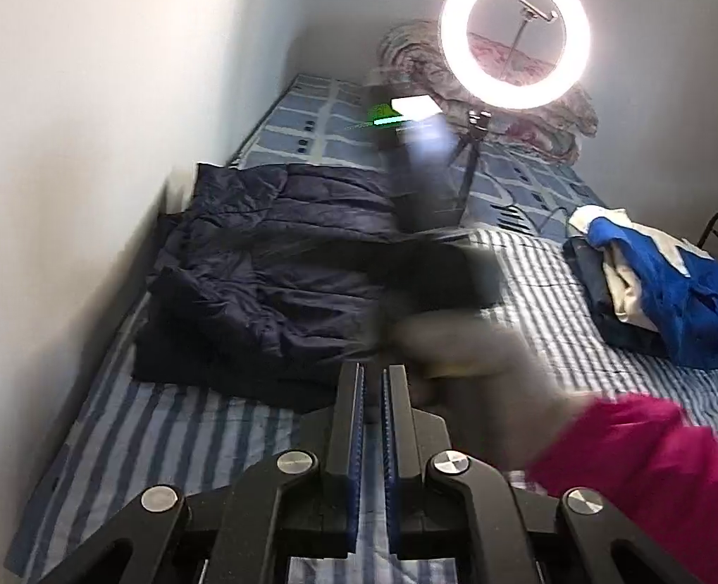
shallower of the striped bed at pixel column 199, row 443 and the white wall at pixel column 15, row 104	The white wall
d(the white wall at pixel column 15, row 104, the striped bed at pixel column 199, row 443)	283 millimetres
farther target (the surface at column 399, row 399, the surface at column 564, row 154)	The surface at column 564, row 154
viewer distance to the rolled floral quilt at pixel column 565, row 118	1166 millimetres
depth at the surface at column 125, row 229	415 millimetres
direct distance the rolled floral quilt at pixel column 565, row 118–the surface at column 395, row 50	569 millimetres
